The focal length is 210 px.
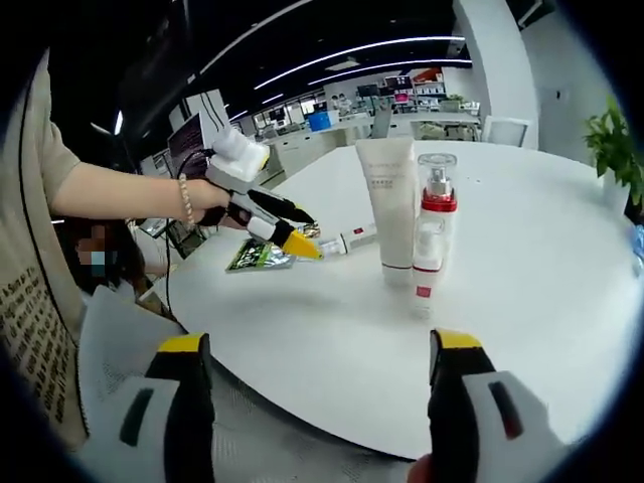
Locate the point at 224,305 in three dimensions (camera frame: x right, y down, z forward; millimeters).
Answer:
(-162, 111, 325)

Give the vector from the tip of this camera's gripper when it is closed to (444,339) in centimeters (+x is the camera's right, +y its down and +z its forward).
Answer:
(4.8, -0.8, -4.7)

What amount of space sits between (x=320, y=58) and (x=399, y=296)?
209.65 inches

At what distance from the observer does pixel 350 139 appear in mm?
2893

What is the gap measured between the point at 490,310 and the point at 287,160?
3090 mm

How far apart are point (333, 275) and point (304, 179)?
0.544 m

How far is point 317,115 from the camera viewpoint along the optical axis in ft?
8.009

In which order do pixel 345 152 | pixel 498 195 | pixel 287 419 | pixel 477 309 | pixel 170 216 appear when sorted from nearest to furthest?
pixel 287 419, pixel 477 309, pixel 170 216, pixel 498 195, pixel 345 152

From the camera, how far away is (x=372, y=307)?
251 millimetres

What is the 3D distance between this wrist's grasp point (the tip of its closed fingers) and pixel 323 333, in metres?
0.126

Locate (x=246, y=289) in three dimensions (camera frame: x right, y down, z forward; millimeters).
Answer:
(-129, 85, 347)

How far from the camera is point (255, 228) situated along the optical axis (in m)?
0.235

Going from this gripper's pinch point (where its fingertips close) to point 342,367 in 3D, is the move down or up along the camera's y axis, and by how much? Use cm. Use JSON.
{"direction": "down", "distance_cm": 8.0}

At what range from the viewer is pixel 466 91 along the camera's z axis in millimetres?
3130

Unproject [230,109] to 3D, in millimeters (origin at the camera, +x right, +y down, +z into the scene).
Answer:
(-2367, -3509, 4485)

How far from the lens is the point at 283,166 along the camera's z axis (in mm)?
3026

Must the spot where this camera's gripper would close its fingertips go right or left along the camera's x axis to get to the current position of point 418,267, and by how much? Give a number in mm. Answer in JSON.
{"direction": "right", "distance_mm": 77}

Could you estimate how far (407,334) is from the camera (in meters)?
0.205

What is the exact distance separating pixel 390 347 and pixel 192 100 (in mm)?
4892

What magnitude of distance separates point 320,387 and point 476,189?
521mm

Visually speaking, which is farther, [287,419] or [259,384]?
[259,384]

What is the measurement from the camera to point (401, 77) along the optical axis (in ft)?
10.952

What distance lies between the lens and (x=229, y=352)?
242 millimetres

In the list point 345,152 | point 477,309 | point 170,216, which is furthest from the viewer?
point 345,152

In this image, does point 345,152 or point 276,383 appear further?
point 345,152

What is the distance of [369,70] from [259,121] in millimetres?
3276
